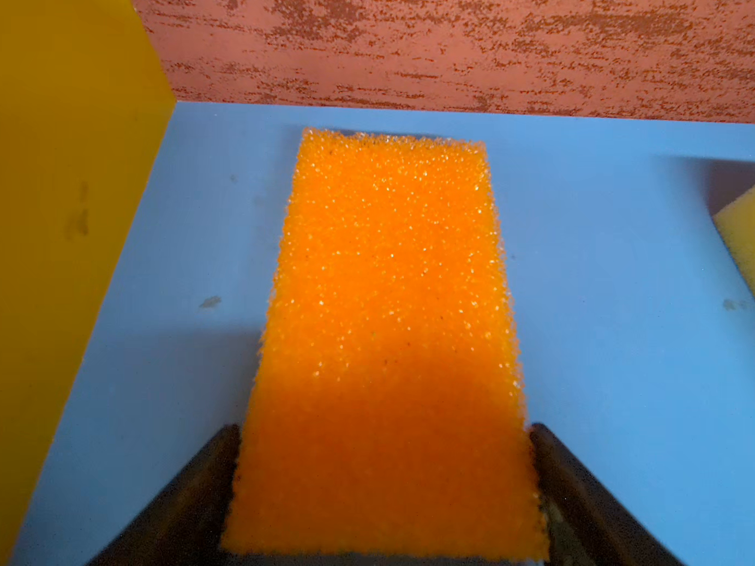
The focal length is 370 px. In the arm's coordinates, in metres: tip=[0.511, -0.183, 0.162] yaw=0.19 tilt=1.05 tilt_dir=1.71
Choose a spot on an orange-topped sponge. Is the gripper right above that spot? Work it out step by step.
Orange-topped sponge: at (384, 462)
Spot straight below the gripper: (379, 449)
Error right in the picture ≈ -0.001 m
Error up in the picture ≈ -0.003 m
Picture right, in the arm's axes = (cos(yaw), sin(yaw)) = (cos(0.19), sin(0.19)) = (0.982, 0.189)
Picture up, in the arm's axes = (-sin(yaw), cos(yaw)) = (-0.189, 0.982)
Move = error right × picture right + error up × picture up = -0.001 × (0.982, 0.189) + (-0.003) × (-0.189, 0.982) = (0.000, -0.003) m
Target = tip + move = (0.511, -0.183) + (0.000, -0.003) = (0.511, -0.186) m
Distance to move = √(0.000² + (-0.003)²) = 0.003 m
Lined up (within 0.02 m)? 0.003 < 0.02, so yes
